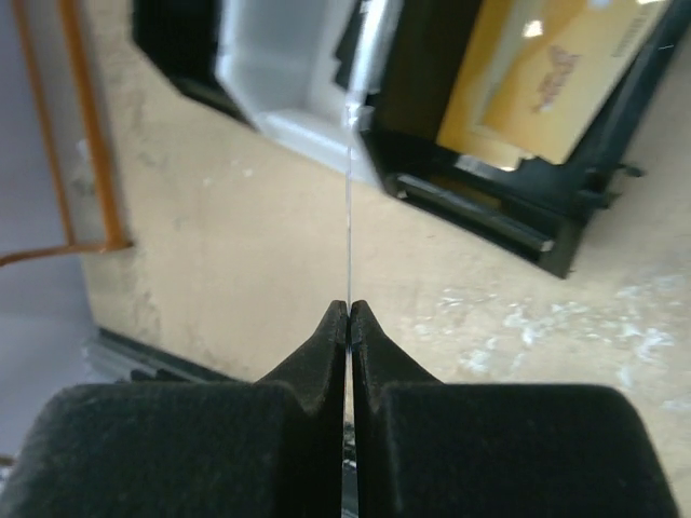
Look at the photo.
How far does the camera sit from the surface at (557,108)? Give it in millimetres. Somewhere near 223 mm.
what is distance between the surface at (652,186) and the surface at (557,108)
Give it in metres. roughly 0.062 m
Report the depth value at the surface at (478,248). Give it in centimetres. Depth: 27.7 cm.
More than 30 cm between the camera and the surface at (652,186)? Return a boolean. false
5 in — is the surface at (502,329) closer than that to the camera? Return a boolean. false
